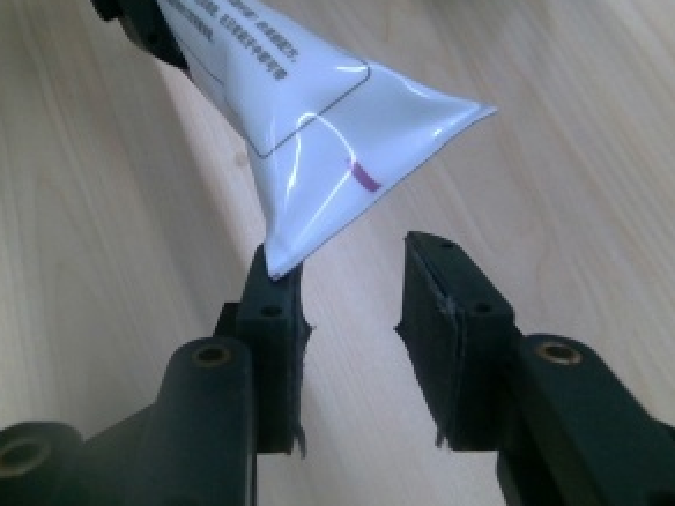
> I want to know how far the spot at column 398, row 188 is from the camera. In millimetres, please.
~215 millimetres
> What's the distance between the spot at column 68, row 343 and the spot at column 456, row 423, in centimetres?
~15.4 centimetres
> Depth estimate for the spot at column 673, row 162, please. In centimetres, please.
~23.5 centimetres
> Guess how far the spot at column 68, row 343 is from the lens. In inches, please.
~7.0 inches
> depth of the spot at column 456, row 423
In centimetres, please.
~8.0 centimetres
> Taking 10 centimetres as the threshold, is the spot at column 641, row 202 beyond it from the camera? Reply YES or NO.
YES
